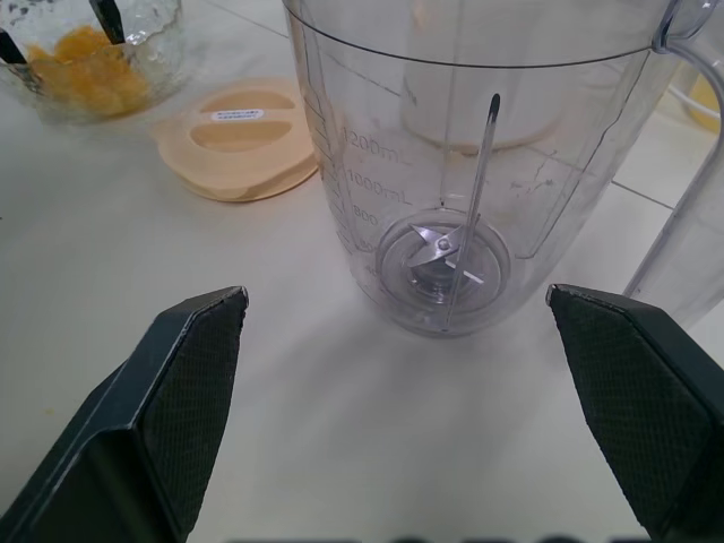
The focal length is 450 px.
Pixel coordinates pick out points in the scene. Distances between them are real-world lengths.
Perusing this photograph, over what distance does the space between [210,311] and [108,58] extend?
1.180ft

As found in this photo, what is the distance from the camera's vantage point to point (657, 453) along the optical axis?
6.6 centimetres

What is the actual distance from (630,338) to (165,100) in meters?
0.42

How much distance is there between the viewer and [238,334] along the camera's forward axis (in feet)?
0.31

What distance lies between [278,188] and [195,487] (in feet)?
0.84

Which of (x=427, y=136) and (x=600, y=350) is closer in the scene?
(x=600, y=350)

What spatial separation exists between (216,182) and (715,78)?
0.27 m

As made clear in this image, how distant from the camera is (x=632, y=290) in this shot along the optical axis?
0.14m

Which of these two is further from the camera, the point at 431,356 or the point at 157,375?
the point at 431,356

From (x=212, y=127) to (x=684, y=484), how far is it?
33.3cm

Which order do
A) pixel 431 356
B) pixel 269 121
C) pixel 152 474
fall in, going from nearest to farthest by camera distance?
pixel 152 474 < pixel 431 356 < pixel 269 121

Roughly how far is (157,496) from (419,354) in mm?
172

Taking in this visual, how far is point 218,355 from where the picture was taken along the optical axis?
82 millimetres

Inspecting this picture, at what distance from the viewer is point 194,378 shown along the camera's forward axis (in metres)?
0.07

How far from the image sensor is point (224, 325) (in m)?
0.09

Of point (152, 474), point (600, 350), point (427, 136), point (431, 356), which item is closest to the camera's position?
point (152, 474)

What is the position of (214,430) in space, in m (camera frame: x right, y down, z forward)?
(-0.026, 0.028, 0.079)

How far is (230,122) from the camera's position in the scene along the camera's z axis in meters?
0.32

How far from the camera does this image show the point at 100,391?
0.199ft

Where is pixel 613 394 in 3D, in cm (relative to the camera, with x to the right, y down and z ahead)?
(4.5, 2.1, 7.7)

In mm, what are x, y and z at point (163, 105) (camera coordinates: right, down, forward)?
(-172, -147, 387)

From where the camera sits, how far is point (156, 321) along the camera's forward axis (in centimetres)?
7.4

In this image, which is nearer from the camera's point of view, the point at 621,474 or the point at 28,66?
the point at 621,474
